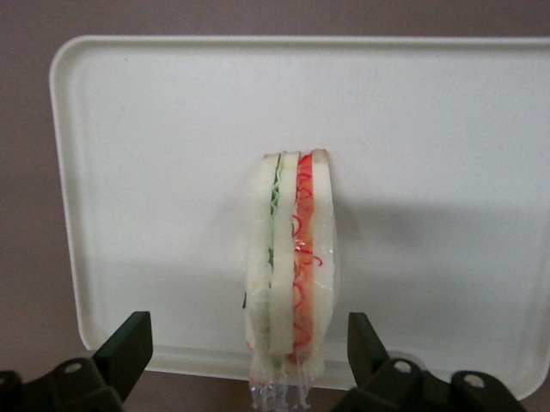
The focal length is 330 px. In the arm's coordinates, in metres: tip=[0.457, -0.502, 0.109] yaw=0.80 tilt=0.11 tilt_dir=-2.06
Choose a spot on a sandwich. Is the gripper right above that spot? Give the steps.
Sandwich: at (290, 257)
Going straight down, the gripper lands at: (255, 308)
Offset right in the picture ≈ 0.017 m
Offset up in the picture ≈ 0.020 m
Picture right, in the arm's axes = (cos(yaw), sin(yaw)) = (cos(0.80), sin(0.80)) = (0.697, 0.717)
Picture up, in the arm's axes = (-sin(yaw), cos(yaw)) = (-0.717, 0.697)
Move = offset right × picture right + offset up × picture up = 0.017 × (0.697, 0.717) + 0.020 × (-0.717, 0.697) = (-0.002, 0.026) m
Goal = tip + move = (0.457, -0.502) + (-0.002, 0.026) = (0.455, -0.476) m
Distance to move = √((-0.002)² + 0.026²) = 0.026 m
Lined up (within 0.02 m)? 0.026 ≥ 0.02, so no
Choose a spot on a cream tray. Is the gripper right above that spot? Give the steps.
Cream tray: at (155, 172)
Going straight down, the gripper lands at: (255, 308)
Offset right in the picture ≈ -0.092 m
Offset up in the picture ≈ 0.063 m
Picture right, in the arm's axes = (cos(yaw), sin(yaw)) = (cos(0.80), sin(0.80)) = (0.697, 0.717)
Picture up, in the arm's axes = (-sin(yaw), cos(yaw)) = (-0.717, 0.697)
Move = offset right × picture right + offset up × picture up = -0.092 × (0.697, 0.717) + 0.063 × (-0.717, 0.697) = (-0.109, -0.022) m
Goal = tip + move = (0.457, -0.502) + (-0.109, -0.022) = (0.348, -0.524) m
Distance to move = √((-0.109)² + (-0.022)²) = 0.111 m
Lined up (within 0.02 m)? 0.111 ≥ 0.02, so no
